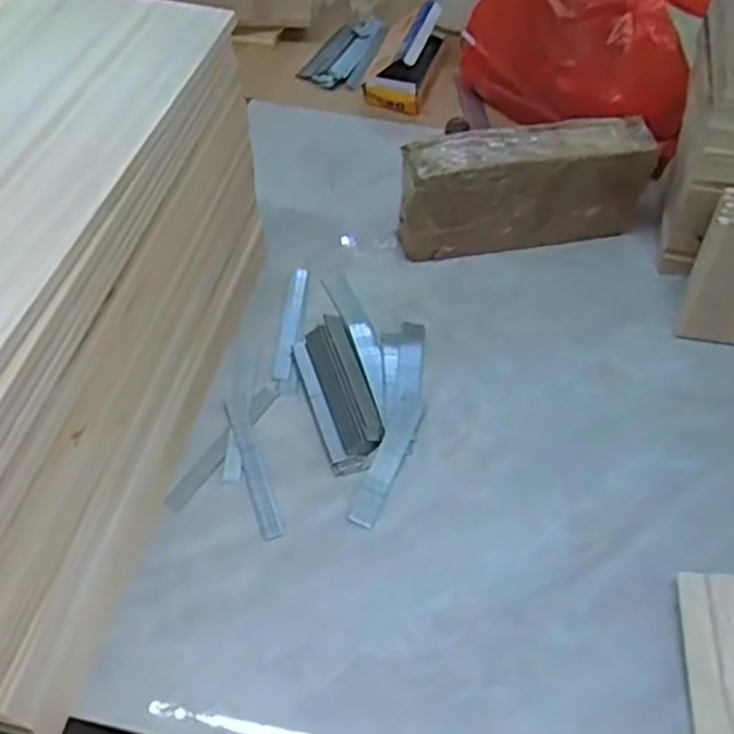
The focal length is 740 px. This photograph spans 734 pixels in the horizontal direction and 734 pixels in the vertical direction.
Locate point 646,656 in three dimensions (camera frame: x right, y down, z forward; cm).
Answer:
(17.3, 17.9, 45.6)

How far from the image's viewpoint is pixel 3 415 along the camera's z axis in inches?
12.81

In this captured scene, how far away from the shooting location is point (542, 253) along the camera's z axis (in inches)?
26.74

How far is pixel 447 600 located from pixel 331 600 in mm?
75

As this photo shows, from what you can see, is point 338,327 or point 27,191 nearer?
point 27,191

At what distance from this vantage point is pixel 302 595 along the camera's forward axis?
47.4 centimetres

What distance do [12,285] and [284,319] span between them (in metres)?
0.274

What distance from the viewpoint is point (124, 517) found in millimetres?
460

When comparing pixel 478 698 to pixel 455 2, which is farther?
pixel 455 2

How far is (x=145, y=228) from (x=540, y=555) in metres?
0.326

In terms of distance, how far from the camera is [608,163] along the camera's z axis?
1.941 feet

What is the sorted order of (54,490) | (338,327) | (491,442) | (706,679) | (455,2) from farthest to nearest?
(455,2), (338,327), (491,442), (706,679), (54,490)

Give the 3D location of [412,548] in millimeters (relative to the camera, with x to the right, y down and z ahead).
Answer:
(31, 122, 497)

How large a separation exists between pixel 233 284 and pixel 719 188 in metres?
0.387

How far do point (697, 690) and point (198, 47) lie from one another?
49.7 cm

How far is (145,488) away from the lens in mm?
480

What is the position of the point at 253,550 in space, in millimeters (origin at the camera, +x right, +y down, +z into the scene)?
(-76, 122, 489)

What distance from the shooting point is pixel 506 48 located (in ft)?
2.314

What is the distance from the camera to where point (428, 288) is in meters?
0.628

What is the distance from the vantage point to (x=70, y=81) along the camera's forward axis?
43.7 cm

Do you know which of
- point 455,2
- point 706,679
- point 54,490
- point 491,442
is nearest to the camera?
point 54,490

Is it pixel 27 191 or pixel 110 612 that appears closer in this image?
pixel 27 191

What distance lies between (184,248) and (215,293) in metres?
0.067
